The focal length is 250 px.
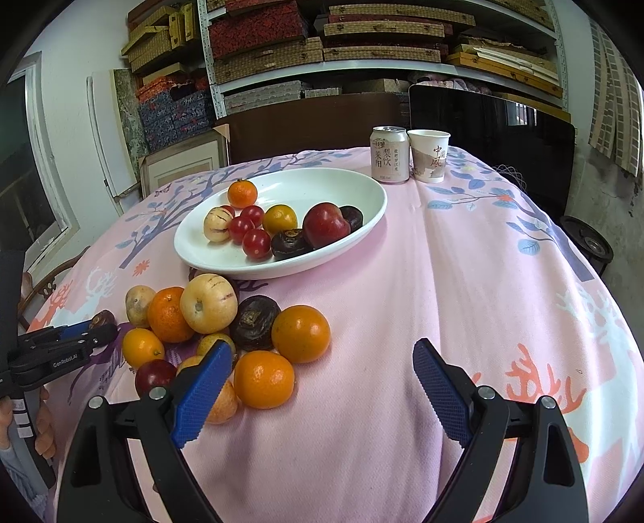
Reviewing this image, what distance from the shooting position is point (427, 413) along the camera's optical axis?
0.119 metres

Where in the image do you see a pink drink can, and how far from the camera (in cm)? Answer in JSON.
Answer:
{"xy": [389, 154], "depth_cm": 34.3}

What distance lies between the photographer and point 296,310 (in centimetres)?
15.3

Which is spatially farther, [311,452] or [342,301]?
[342,301]

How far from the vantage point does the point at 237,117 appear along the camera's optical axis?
99.1 centimetres

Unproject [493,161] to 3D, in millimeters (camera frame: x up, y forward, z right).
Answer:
(525, 863, 788)

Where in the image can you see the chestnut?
(104, 318)

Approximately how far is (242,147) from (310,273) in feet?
3.664

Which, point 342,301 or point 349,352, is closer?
point 349,352

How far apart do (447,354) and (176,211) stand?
480 millimetres

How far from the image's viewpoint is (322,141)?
1.030 metres

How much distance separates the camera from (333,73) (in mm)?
920

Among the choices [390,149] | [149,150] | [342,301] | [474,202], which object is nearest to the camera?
[342,301]

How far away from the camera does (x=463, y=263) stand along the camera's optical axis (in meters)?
0.205

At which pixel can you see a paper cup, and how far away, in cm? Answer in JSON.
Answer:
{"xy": [429, 155], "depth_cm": 33.6}

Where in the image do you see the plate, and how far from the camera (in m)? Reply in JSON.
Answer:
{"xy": [354, 237], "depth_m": 0.204}

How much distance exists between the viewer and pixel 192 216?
299 millimetres

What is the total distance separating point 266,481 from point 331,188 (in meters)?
0.351

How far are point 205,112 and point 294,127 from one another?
1.828 feet

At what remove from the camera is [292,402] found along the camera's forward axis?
140mm

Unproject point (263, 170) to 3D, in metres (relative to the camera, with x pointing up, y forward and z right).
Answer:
(0.225, 0.492, -0.131)
